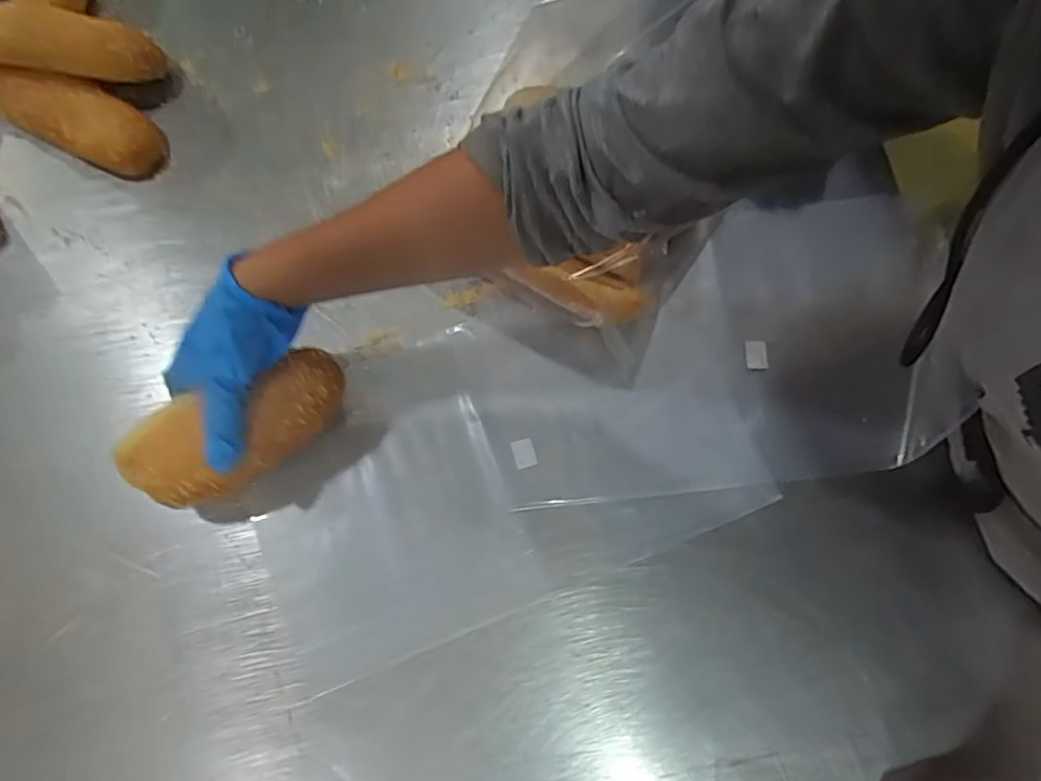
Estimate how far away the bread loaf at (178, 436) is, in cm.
42.5
